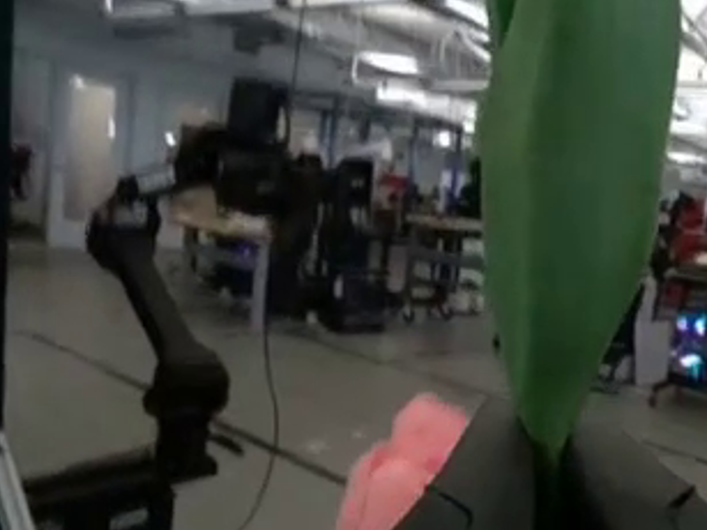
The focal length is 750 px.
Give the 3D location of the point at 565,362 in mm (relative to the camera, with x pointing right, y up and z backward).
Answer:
(25, -12, -85)

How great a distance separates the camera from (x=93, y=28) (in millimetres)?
5947

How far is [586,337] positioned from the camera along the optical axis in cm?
8.4

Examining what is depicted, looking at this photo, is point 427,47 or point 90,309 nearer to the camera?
point 90,309

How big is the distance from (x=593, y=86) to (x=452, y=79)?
20.657ft

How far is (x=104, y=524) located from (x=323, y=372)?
13.238 feet

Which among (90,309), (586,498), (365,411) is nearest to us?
(586,498)

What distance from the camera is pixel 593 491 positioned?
0.073 meters

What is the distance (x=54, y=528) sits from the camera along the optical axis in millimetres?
854

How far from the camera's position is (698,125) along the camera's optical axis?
204.06 inches

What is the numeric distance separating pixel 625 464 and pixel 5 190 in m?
0.784

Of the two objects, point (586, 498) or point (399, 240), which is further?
point (399, 240)

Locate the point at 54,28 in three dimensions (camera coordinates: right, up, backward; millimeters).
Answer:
(-2117, 1694, -5896)

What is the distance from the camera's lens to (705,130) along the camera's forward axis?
17.007 feet

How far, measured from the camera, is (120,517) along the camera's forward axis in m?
0.910

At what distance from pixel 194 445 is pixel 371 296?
16.602 feet

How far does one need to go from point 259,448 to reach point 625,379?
8.651 feet

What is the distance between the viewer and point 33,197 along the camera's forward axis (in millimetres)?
5959

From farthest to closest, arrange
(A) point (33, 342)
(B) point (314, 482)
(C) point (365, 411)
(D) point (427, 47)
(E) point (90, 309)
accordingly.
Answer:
1. (D) point (427, 47)
2. (E) point (90, 309)
3. (A) point (33, 342)
4. (C) point (365, 411)
5. (B) point (314, 482)

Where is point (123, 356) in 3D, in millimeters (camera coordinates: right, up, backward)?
(-1311, -537, -4587)

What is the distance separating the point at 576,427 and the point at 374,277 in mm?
5948

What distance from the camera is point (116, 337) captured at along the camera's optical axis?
16.335ft

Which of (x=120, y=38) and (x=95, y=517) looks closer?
(x=95, y=517)
